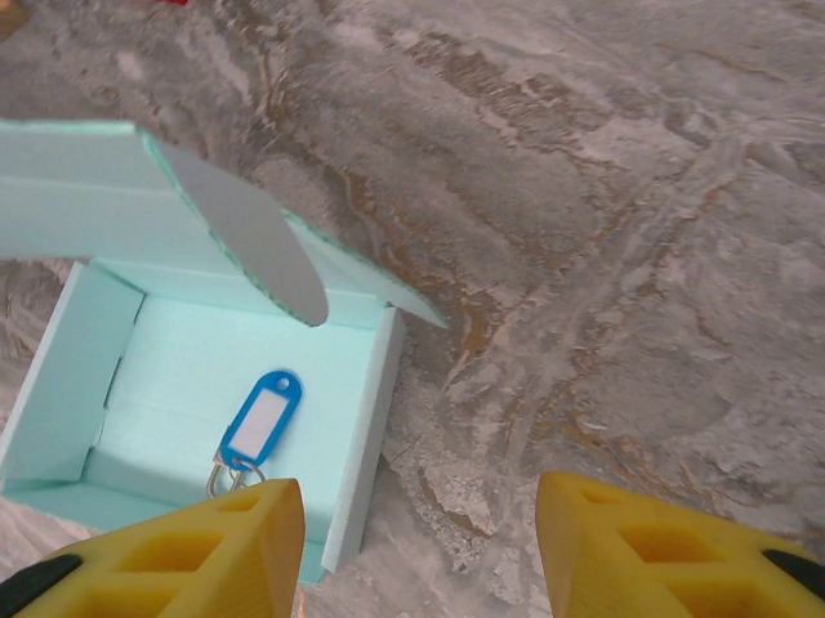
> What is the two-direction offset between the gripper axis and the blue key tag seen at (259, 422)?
left by 7.2 centimeters / down by 7.4 centimeters
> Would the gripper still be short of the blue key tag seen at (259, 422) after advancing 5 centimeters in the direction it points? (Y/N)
Y
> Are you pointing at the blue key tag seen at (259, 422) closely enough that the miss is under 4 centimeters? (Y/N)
N
